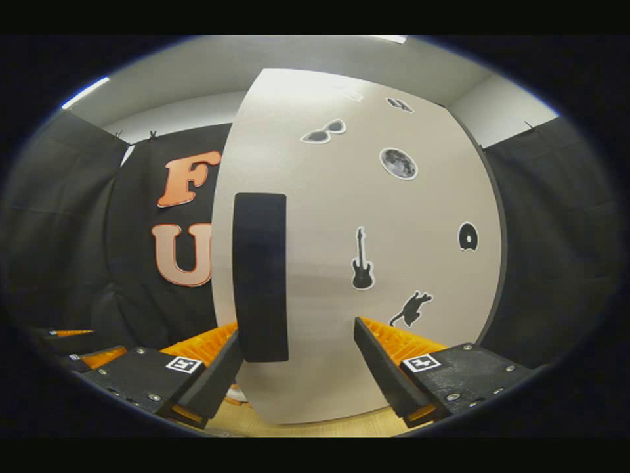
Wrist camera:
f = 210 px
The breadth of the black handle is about 3.2 cm.
